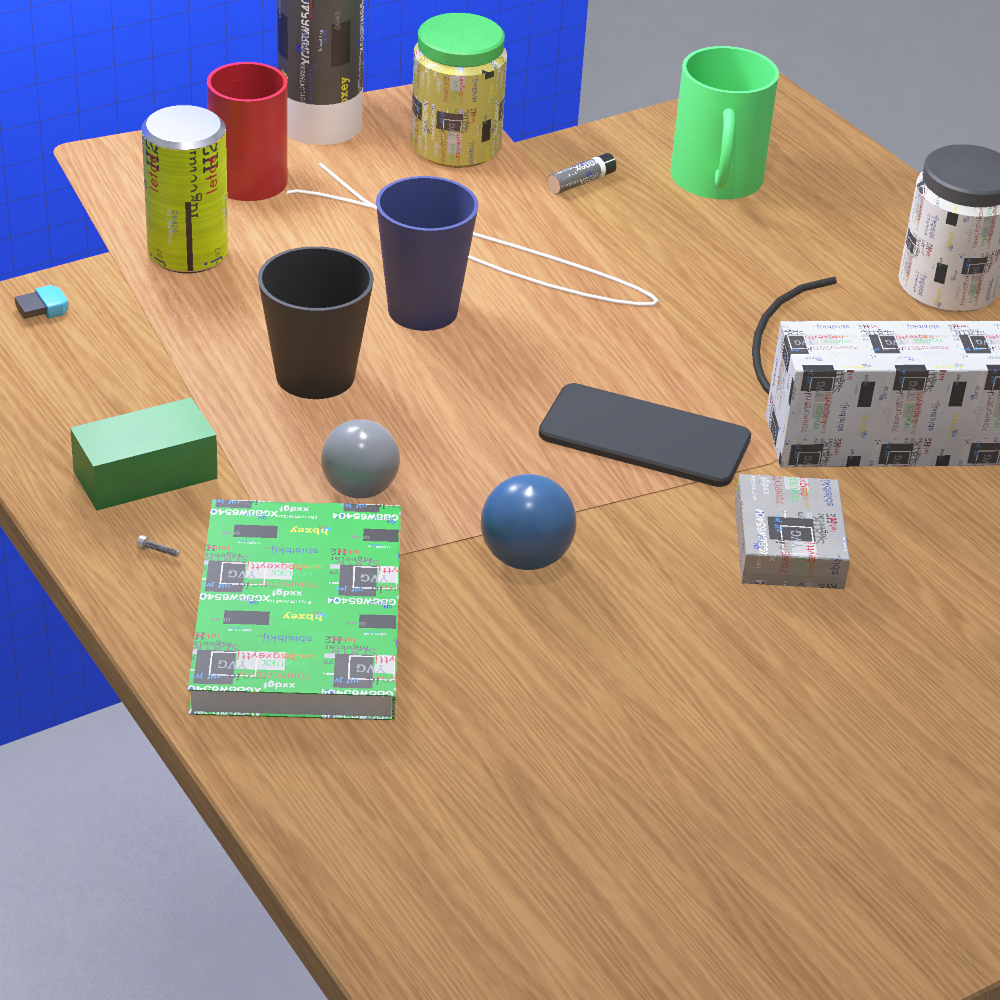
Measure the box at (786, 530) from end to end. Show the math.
Physical span ≈ 7.6 cm
Edge pixels: (737, 528), (845, 534)
Span in the image = √((845 − 737)² + (534 − 528)²) = 108 px
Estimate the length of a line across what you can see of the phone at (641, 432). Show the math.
Physical span ≈ 15.0 cm
Edge pixels: (550, 409), (741, 459)
Span in the image = √((741 − 550)² + (459 − 409)²) = 197 px
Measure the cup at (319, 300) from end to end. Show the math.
Physical span ≈ 11.4 cm
Edge pixels: (309, 246), (337, 394)
Span in the image = √((337 − 309)² + (394 − 246)²) = 151 px
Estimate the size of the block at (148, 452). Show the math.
Physical span ≈ 10.5 cm
Edge pixels: (74, 471), (216, 436)
Span in the image = √((216 − 74)² + (471 − 436)²) = 146 px
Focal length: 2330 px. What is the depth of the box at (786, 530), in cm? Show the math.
Depth = focal length × physical span ÷ span in the image = 2330 × 7.6 ÷ 108 = 164.0 cm
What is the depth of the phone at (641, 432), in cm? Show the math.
Depth = focal length × physical span ÷ span in the image = 2330 × 15.0 ÷ 197 = 177.4 cm
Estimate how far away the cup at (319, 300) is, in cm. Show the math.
Depth = focal length × physical span ÷ span in the image = 2330 × 11.4 ÷ 151 = 175.9 cm
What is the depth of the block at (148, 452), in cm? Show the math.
Depth = focal length × physical span ÷ span in the image = 2330 × 10.5 ÷ 146 = 167.6 cm
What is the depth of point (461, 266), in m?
1.82
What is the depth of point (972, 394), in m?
1.70
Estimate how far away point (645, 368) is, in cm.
182.1
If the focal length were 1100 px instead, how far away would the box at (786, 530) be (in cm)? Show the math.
Depth = focal length × physical span ÷ span in the image = 1100 × 7.6 ÷ 108 = 77.4 cm
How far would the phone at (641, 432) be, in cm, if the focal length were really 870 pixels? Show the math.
Depth = focal length × physical span ÷ span in the image = 870 × 15.0 ÷ 197 = 66.2 cm
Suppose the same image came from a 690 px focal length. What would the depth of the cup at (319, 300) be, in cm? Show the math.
Depth = focal length × physical span ÷ span in the image = 690 × 11.4 ÷ 151 = 52.1 cm
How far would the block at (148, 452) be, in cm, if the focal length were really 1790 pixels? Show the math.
Depth = focal length × physical span ÷ span in the image = 1790 × 10.5 ÷ 146 = 128.7 cm
